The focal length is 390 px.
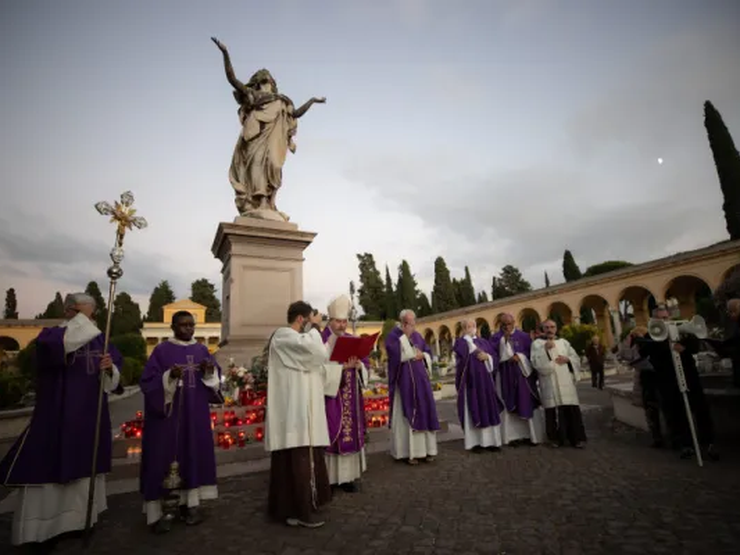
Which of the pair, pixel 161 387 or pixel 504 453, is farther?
pixel 504 453

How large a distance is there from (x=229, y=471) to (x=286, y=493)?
2273 millimetres

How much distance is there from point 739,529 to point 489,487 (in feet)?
6.95

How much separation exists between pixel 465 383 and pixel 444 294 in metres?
51.0

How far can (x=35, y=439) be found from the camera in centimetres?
354

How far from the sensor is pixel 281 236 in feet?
27.9

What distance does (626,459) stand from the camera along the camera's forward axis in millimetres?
5484

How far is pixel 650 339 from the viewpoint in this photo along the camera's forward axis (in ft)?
20.3

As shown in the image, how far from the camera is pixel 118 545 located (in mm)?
3376

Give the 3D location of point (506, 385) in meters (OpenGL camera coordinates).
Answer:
(2.51, -2.00, -7.23)

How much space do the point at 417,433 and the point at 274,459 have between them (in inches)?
109

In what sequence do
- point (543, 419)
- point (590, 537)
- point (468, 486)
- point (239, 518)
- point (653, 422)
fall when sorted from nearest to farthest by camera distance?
1. point (590, 537)
2. point (239, 518)
3. point (468, 486)
4. point (653, 422)
5. point (543, 419)

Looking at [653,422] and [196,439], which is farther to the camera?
[653,422]

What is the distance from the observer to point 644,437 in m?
6.96

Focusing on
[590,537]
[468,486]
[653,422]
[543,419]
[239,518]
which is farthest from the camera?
[543,419]

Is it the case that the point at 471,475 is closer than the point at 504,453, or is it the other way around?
the point at 471,475

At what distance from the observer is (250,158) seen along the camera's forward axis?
927 centimetres

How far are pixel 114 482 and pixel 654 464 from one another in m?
7.18

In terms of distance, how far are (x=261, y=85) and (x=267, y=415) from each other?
8.90 metres

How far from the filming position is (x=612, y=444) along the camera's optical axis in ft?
21.5

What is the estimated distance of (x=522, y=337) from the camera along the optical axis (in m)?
7.47

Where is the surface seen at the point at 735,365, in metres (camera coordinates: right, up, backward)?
(5.41, -1.31, -5.85)

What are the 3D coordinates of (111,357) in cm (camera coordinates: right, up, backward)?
(-281, -87, -416)
